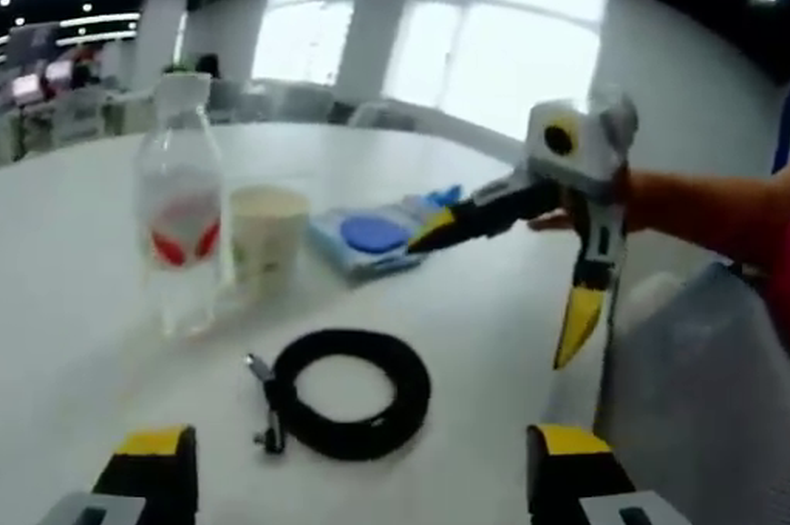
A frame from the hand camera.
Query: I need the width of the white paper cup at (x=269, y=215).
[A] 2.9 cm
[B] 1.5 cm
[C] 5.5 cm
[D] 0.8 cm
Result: C
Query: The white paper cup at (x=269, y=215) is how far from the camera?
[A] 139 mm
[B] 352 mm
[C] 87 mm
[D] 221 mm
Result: D
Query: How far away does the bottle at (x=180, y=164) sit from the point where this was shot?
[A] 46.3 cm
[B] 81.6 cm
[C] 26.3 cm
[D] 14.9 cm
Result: D
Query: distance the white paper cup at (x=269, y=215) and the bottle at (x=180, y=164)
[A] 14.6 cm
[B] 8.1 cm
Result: B
